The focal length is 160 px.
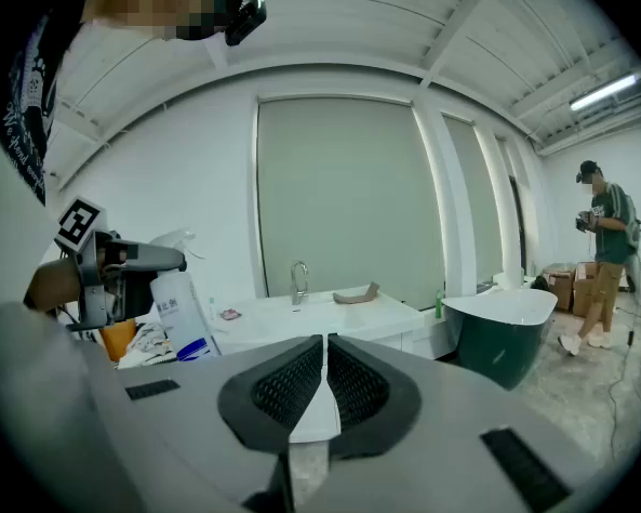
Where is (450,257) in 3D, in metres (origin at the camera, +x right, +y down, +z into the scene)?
(1.143, 0.015, 1.205)

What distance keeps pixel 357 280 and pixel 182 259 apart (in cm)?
115.2

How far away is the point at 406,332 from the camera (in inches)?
21.61

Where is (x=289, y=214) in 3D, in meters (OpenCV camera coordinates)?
(-0.233, -0.306, 1.171)

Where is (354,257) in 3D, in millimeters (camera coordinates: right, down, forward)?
(252, 5, 1211)

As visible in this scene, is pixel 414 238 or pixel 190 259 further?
pixel 414 238

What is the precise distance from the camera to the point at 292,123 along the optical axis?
3.737ft

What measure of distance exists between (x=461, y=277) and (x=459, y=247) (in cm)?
25.8

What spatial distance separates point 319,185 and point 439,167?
1094mm

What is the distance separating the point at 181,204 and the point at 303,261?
0.991 meters

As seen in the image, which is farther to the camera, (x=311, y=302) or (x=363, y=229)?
(x=363, y=229)

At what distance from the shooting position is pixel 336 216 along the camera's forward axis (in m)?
1.191

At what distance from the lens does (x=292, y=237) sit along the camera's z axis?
3.870 ft

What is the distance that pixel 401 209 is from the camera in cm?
122.0

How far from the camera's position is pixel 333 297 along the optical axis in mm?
954

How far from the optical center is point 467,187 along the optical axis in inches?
49.47

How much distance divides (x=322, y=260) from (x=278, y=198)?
0.568 meters

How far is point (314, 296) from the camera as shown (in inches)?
39.37

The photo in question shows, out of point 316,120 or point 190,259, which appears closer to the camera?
point 190,259

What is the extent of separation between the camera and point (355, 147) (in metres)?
1.176

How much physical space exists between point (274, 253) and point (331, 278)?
0.461m
